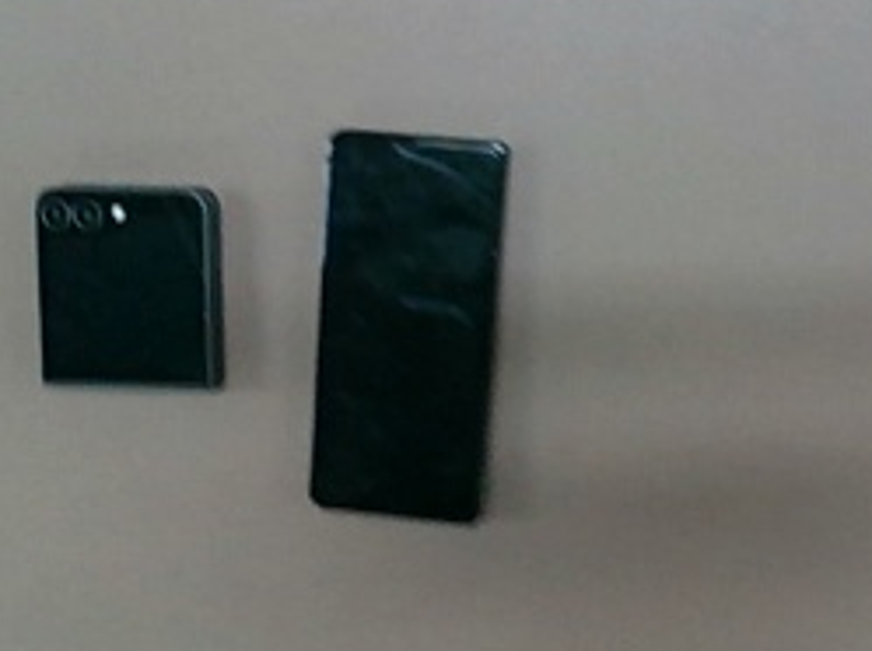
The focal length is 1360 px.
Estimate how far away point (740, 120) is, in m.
0.534
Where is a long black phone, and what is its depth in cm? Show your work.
Location: (414, 218)
Endpoints: (393, 513), (421, 139)
Size in pixels = √((421 − 393)² + (513 − 139)²) = 375 px
Physical size ≈ 15.4 cm
Distance from the camera = focal length × physical size ÷ size in pixels = 1360 × 15.4 ÷ 375 = 55.9 cm
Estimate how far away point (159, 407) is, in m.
0.568
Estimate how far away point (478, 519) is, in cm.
56.6
